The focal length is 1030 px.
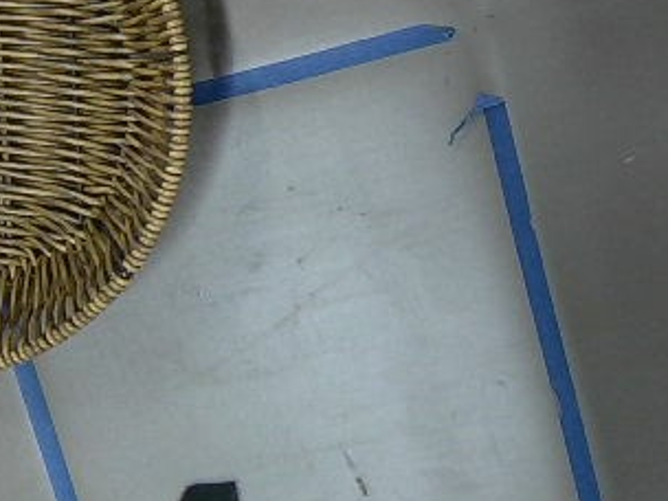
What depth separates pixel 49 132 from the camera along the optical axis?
0.460 m

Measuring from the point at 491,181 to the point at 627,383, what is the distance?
11.2cm

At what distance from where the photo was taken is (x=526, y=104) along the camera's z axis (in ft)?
1.417

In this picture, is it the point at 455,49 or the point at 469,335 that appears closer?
the point at 455,49

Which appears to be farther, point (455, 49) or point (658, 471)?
point (658, 471)

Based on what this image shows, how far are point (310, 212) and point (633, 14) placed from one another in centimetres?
16.4

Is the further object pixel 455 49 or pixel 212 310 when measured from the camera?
pixel 212 310

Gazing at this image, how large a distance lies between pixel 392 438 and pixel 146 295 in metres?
0.130

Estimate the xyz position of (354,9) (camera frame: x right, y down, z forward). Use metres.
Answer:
(0.009, -0.102, 0.432)

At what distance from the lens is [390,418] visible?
0.479 metres

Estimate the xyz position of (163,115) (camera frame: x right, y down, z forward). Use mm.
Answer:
(-70, -56, 431)

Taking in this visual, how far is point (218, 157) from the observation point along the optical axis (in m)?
0.458

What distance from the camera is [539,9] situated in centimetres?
42.0

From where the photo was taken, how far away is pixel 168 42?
1.370 feet

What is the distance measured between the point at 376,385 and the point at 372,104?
129 mm

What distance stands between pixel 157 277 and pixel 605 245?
20.1cm

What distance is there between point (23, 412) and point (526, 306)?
0.239m

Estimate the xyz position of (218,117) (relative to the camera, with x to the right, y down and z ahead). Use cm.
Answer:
(-5.0, -5.8, 45.4)

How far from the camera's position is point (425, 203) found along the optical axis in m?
0.450

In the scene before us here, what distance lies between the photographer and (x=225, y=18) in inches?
17.40

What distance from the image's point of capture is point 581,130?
0.431 m
